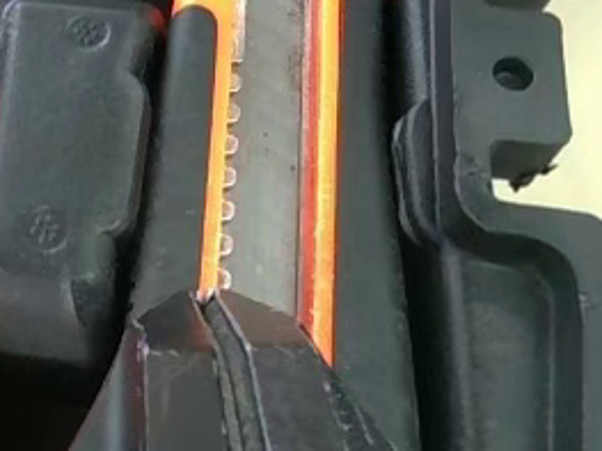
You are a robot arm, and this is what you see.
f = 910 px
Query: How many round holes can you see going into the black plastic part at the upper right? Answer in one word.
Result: One
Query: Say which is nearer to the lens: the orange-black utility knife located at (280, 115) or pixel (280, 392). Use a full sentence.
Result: Of pixel (280, 392) and the orange-black utility knife located at (280, 115), the one nearer the lens is pixel (280, 392).
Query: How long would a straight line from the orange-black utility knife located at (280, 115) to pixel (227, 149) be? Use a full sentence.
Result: A straight line from the orange-black utility knife located at (280, 115) to pixel (227, 149) would be 0.3 inches long.
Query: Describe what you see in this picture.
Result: A close-up of a black and orange tool with a grey metal strip down its middle, with black plastic parts on either side and a dark, faceted tip reaching in from the bottom.
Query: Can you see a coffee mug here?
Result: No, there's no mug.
